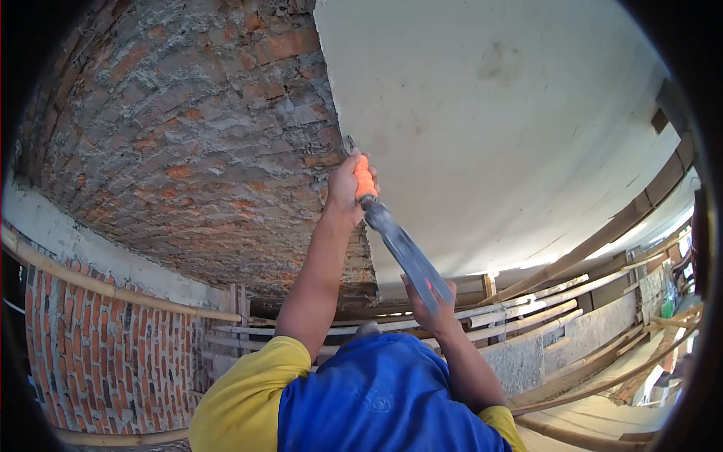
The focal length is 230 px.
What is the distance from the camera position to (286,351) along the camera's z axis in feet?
0.899

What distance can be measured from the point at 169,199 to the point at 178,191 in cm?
7.5

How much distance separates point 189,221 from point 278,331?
0.692 meters

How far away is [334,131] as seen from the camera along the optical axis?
422 mm

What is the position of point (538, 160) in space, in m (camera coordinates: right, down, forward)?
(0.477, -0.216, 0.437)

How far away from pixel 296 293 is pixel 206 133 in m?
0.384

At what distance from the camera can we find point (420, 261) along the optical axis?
0.197 m

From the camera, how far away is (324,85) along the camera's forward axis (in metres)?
0.311

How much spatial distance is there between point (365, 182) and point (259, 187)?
38.6 cm

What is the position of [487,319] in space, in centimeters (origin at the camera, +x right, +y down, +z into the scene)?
(86.1, 49.9, 128.7)

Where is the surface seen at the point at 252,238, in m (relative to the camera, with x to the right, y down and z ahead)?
(-0.440, -0.019, 0.918)

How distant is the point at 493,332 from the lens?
4.292 ft

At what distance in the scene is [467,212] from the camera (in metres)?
0.691

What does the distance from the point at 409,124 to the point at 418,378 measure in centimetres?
44.7

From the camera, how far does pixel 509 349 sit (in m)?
1.169

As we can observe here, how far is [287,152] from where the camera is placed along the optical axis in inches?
18.48

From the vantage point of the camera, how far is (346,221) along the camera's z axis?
1.116ft
